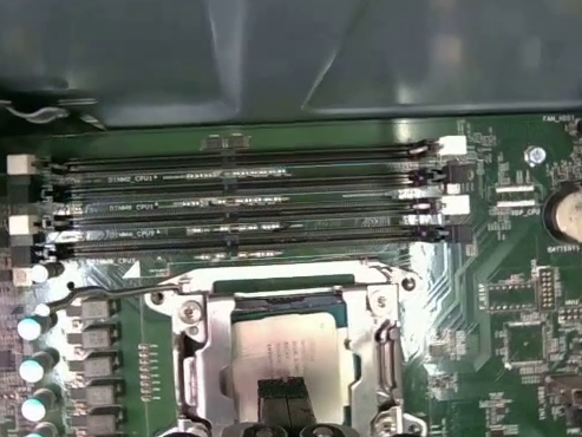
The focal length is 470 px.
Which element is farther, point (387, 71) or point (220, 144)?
point (220, 144)

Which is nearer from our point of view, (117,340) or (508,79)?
(508,79)

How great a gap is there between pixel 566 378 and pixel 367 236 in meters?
0.094

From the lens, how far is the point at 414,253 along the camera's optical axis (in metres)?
0.182

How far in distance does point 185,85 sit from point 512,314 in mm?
148

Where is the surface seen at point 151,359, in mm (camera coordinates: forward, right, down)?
(171, -52, 52)

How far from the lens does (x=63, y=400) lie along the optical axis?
167 mm

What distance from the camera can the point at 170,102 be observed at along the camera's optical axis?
15.1 cm

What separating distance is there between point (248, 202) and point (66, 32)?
0.092 metres

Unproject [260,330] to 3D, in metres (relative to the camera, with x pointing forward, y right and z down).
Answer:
(0.167, -0.011, 0.040)

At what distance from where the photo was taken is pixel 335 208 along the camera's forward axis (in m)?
0.177

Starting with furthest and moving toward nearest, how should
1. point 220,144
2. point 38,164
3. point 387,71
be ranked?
point 220,144 → point 38,164 → point 387,71

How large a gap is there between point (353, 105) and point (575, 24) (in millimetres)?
74

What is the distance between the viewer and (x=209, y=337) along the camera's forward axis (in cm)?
16.7

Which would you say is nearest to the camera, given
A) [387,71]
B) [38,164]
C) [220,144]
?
[387,71]

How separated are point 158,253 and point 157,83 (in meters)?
0.066

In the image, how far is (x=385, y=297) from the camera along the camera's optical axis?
0.175 metres

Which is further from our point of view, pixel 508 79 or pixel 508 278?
pixel 508 278

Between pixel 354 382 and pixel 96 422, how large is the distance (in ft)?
0.309

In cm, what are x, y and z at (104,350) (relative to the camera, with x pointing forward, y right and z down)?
(16.7, -6.8, 4.8)

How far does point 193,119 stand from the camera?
0.555ft

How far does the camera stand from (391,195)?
178mm

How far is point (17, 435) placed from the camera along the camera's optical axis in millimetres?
165
